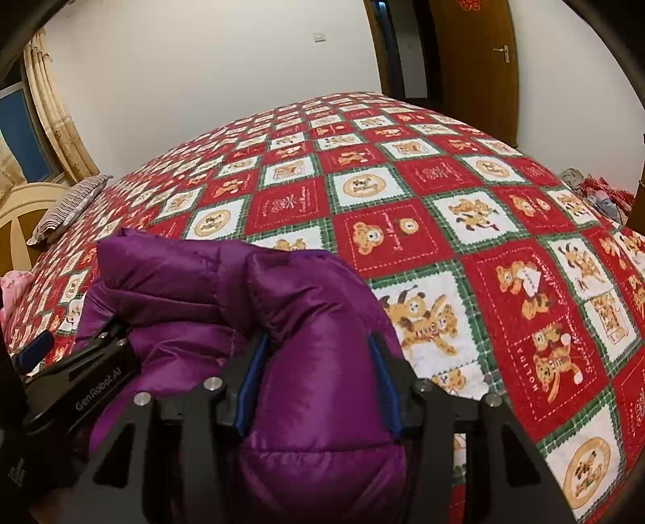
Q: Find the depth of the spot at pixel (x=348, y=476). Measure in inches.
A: Depth: 2.2 inches.
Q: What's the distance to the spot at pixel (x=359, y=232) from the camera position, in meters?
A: Roughly 0.221 meters from the viewpoint.
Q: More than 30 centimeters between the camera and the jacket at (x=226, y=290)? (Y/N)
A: N.
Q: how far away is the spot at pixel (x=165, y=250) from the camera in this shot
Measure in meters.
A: Somewhere near 0.105 meters.
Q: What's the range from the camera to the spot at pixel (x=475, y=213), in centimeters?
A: 20.1 centimeters from the camera.
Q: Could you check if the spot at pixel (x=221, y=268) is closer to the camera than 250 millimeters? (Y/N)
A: Y.
